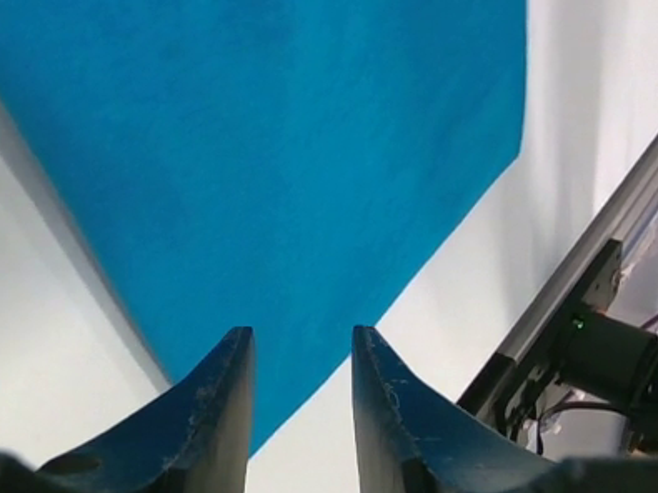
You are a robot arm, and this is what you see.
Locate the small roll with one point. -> I can't see the small roll here.
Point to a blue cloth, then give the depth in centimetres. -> 269,77, 20.1 cm
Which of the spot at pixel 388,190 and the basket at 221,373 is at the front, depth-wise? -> I'd need a view that shows the basket, and this one doesn't.
